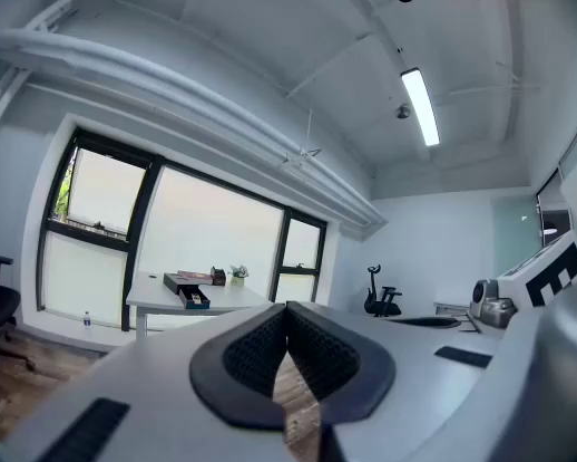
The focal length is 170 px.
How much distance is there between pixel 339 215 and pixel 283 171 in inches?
52.24

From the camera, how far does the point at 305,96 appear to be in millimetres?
1948

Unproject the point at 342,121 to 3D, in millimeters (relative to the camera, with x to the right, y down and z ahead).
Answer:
(870, -1735, 2307)

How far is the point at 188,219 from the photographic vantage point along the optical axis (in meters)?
1.552

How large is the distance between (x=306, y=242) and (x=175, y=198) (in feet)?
6.371

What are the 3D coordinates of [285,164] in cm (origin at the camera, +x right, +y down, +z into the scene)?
(-2.6, -65.9, 159.3)

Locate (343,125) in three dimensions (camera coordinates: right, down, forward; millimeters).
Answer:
(913, -1714, 2397)

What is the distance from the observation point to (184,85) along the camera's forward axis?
723 millimetres

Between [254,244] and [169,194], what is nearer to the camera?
[169,194]

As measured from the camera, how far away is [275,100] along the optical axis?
1692mm

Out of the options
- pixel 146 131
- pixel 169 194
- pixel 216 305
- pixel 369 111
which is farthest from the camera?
pixel 369 111

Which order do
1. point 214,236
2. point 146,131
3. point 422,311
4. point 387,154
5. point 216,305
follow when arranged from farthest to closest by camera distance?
1. point 387,154
2. point 422,311
3. point 214,236
4. point 146,131
5. point 216,305

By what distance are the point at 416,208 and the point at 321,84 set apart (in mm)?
2662

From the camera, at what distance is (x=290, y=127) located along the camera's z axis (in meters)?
1.844

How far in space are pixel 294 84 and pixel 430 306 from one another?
153.81 inches

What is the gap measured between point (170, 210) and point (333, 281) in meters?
2.480

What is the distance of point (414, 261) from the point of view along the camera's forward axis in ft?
8.492

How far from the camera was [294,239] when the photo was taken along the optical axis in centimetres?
250.4

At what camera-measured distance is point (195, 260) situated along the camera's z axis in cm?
160.5

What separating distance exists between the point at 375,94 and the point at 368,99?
13.8 cm

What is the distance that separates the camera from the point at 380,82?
1.498 metres

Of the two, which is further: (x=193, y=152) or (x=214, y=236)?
(x=214, y=236)

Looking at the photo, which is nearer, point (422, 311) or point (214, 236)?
point (214, 236)
